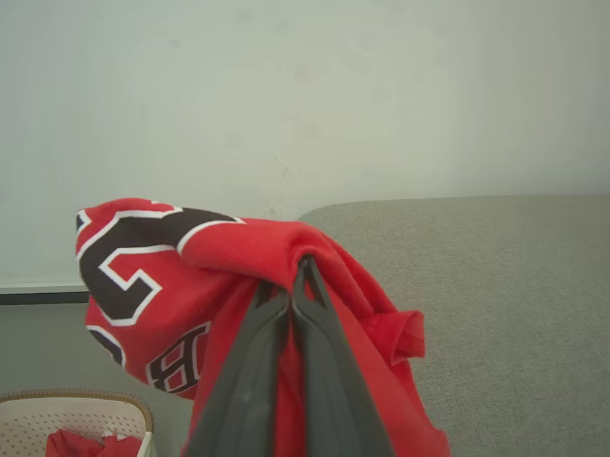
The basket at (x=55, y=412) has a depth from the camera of 440 mm.
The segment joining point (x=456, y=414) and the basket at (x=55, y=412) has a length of 574 mm.
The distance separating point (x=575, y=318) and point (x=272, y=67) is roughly 572 mm.
